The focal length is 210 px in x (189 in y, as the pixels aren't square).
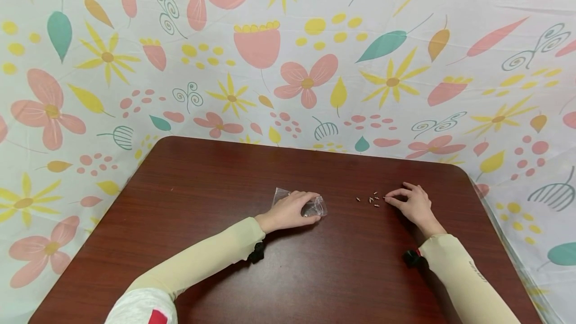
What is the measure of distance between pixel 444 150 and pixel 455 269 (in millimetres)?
375

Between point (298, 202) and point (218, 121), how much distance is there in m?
0.359

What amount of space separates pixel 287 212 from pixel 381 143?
356 mm

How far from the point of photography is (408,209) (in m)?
0.515

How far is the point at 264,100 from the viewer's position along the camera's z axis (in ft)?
1.733

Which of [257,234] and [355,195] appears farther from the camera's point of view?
[355,195]

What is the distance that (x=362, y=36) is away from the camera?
379mm

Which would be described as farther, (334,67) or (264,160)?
(264,160)

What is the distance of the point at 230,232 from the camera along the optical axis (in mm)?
414

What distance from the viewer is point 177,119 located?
26.18 inches

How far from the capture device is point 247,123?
0.626 meters

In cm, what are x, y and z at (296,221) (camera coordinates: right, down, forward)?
(3.6, 14.8, 47.8)

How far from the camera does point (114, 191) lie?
57.9 centimetres

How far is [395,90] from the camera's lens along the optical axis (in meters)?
0.448

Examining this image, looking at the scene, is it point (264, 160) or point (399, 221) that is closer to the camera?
point (399, 221)

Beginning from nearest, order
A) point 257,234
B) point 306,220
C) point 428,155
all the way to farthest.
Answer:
point 257,234, point 306,220, point 428,155

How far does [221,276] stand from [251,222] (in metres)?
0.160

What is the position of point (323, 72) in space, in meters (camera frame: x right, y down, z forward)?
(0.091, -0.209, 0.449)

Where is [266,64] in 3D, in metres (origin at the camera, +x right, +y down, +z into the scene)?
(-0.028, -0.221, 0.435)

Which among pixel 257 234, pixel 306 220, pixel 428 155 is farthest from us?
pixel 428 155

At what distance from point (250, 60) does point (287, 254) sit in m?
0.478

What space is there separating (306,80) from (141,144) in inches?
21.47

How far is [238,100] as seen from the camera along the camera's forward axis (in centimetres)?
53.7
